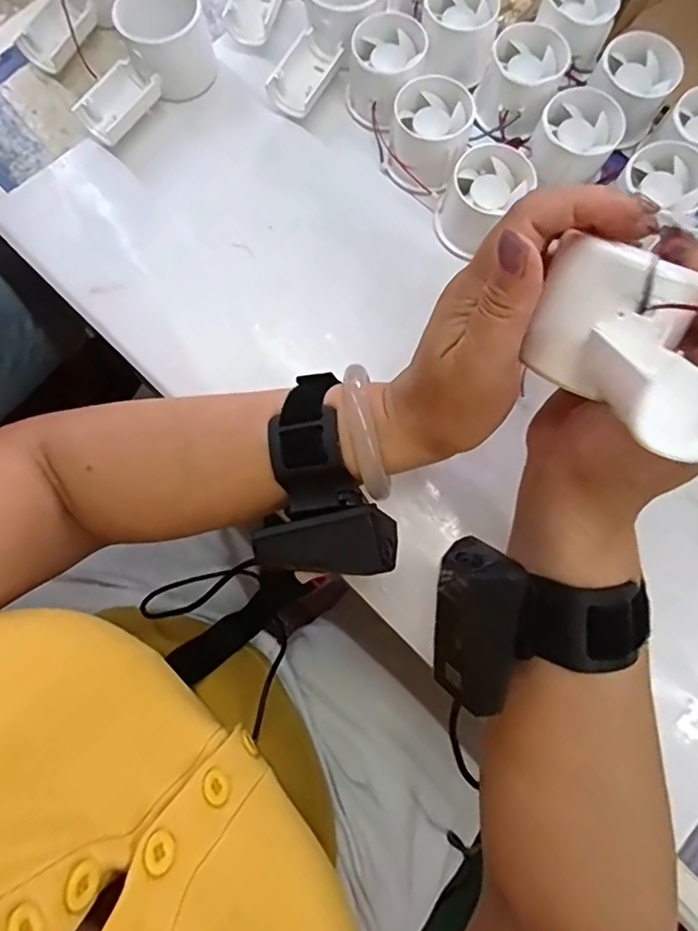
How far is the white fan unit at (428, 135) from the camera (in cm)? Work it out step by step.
Edge pixels: (440, 75), (419, 195)
Physical span ≈ 8.2 cm
Span in the image = √((440 - 419)² + (195 - 75)²) = 122 px
Focal length ≈ 560 px
Depth = focal length · physical span / span in the image = 560 · 8.2 / 122 = 37.6 cm
